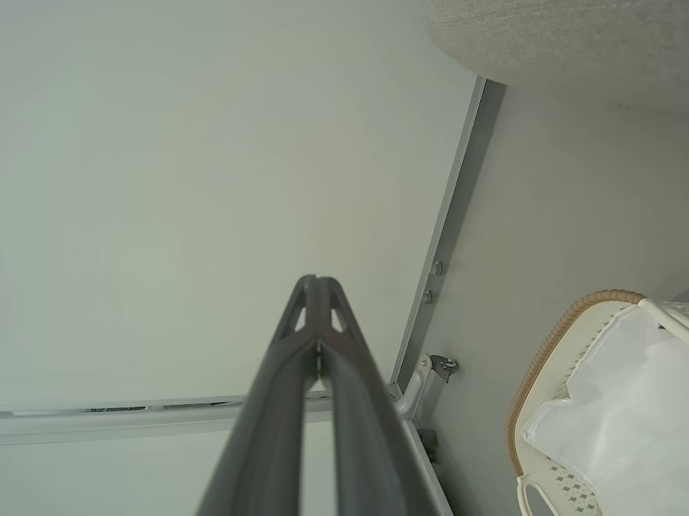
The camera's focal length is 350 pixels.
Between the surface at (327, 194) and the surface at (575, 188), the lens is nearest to the surface at (575, 188).
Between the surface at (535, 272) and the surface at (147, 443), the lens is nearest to the surface at (535, 272).
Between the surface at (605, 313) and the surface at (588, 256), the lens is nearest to the surface at (605, 313).
